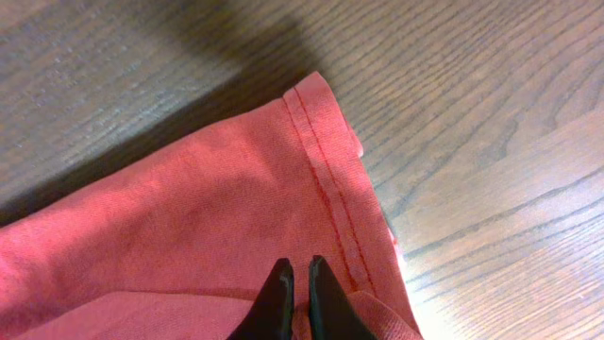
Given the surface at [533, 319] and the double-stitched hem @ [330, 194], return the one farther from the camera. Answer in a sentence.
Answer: The surface at [533, 319], it's more distant.
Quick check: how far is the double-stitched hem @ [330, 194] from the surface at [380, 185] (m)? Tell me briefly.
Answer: approx 0.044 m
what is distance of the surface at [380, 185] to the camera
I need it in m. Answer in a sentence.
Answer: The surface at [380, 185] sits about 0.184 m away.
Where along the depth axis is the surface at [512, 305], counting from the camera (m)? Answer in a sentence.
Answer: The depth is 0.253 m.
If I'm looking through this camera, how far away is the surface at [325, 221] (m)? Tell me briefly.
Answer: 0.163 m, roughly.
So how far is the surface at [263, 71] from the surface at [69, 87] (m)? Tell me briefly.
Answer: About 0.087 m, straight-line.
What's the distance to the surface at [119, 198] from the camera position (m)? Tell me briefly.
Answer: Maybe 0.146 m.
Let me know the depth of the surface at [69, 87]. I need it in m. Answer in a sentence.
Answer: The camera is 0.134 m from the surface at [69, 87].
